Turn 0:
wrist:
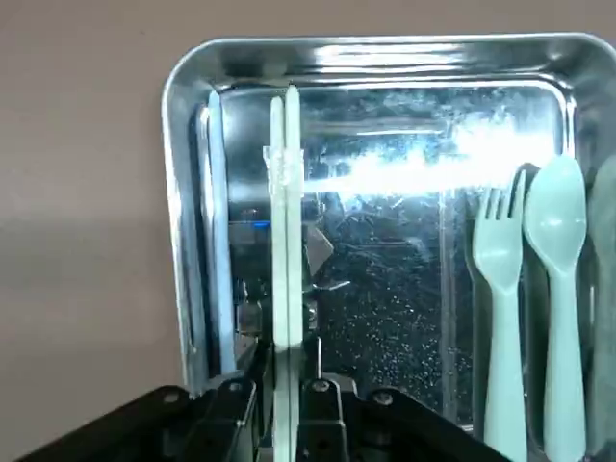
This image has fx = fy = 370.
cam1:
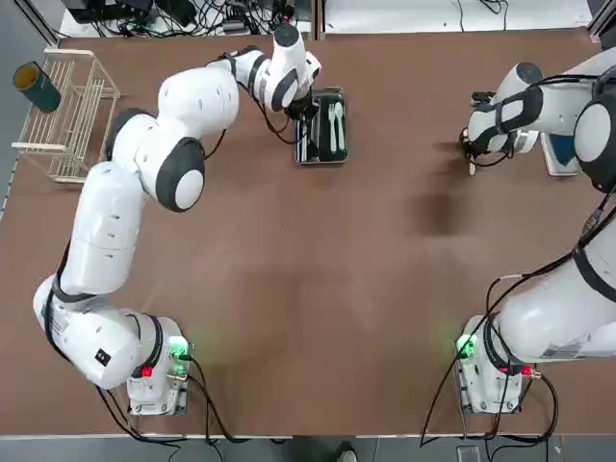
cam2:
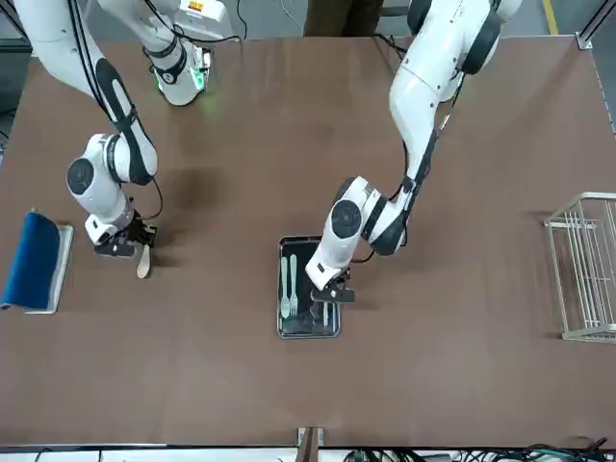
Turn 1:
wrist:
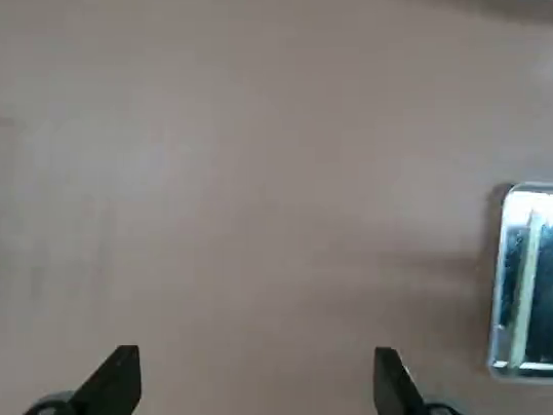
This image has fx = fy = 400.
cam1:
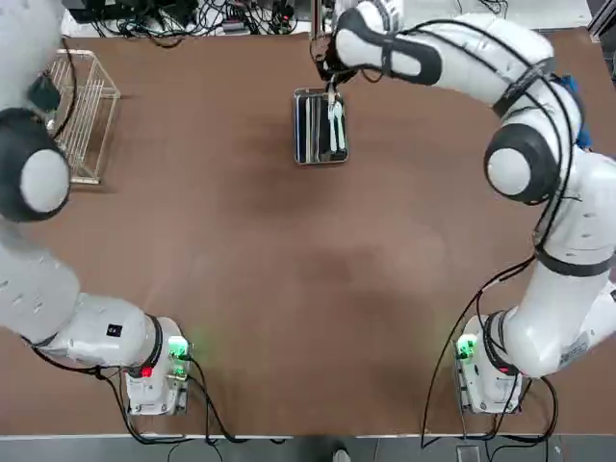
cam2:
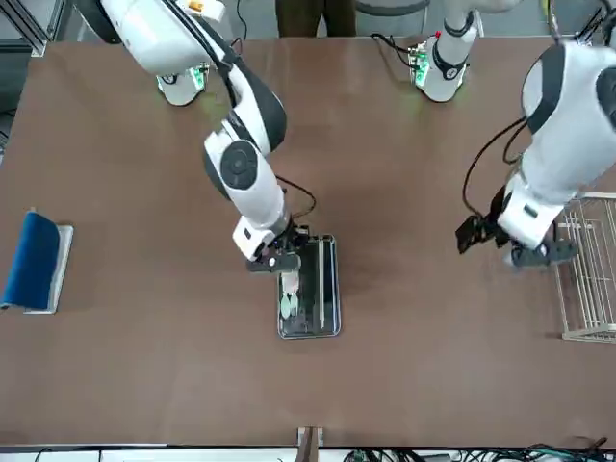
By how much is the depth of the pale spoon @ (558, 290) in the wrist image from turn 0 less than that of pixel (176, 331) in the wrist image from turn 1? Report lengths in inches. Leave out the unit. 13.4
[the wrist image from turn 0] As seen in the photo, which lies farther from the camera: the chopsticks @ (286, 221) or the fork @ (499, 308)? fork
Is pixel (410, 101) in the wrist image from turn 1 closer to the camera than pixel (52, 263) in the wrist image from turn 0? No.
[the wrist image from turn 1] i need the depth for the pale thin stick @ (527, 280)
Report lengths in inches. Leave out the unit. 20.9
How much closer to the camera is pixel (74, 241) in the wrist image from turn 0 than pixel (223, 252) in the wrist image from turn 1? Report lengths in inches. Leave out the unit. 13.9
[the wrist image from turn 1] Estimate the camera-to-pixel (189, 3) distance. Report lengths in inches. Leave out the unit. 20.3
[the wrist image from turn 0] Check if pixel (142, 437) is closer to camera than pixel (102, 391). Yes.
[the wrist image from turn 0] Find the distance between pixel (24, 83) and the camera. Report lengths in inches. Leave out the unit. 6.5
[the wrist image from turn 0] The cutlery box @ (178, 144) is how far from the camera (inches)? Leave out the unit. 6.4
